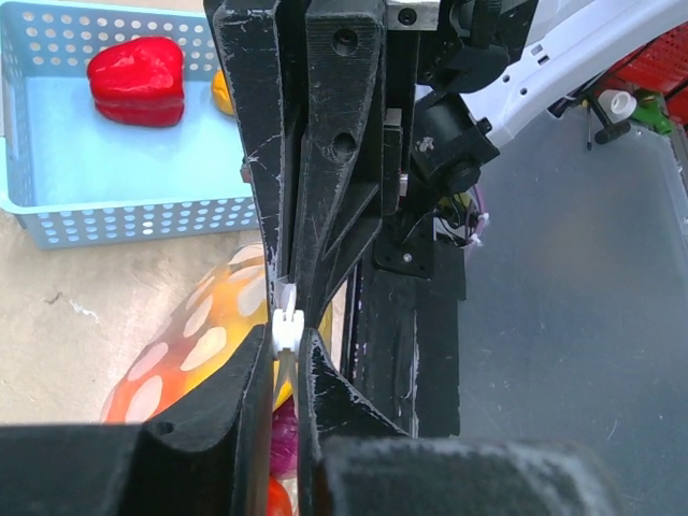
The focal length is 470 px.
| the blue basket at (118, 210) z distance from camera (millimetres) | 340 |
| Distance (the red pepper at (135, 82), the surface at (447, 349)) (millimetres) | 398 |
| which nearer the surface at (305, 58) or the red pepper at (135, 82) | surface at (305, 58) |
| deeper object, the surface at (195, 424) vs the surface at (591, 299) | surface at (591, 299) |
